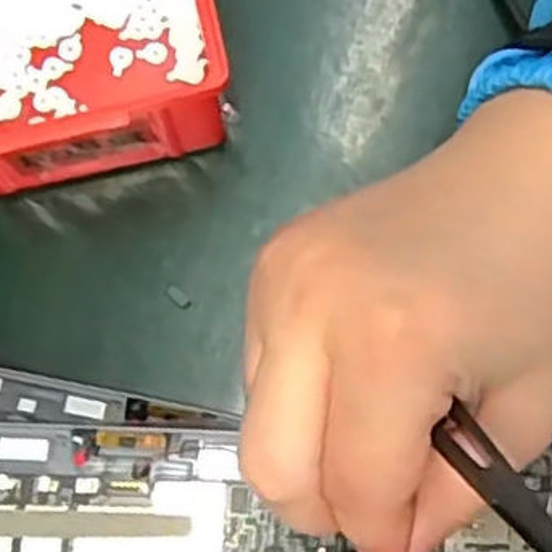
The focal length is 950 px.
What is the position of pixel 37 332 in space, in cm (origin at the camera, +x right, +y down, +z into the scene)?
(-9.0, 2.1, 36.4)

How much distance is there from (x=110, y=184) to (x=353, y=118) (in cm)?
10.0

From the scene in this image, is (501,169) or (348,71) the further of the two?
(348,71)

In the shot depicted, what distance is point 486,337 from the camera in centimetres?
20.0

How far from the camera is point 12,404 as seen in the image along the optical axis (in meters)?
0.310

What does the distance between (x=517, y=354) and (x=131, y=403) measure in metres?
0.139

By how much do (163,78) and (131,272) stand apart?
0.259ft

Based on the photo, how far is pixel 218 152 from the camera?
0.376m

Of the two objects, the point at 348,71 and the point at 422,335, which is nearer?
the point at 422,335

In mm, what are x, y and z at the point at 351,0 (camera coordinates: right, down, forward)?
(31, -113, 386)

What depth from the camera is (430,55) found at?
1.246 ft

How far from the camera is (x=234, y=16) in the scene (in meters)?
0.382

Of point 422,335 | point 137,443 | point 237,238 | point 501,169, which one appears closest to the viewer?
point 422,335

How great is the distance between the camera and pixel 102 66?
379mm

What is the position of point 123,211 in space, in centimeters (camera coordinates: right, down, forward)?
(-6.0, -2.6, 37.6)

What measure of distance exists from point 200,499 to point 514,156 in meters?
0.120

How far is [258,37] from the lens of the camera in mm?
381

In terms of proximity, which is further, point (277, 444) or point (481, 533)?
point (481, 533)

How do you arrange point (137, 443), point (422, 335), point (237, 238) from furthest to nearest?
point (237, 238), point (137, 443), point (422, 335)

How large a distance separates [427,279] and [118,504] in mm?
110

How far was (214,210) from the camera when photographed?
0.372m

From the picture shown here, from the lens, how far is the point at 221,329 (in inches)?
14.21

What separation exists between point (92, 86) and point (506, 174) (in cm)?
20.3
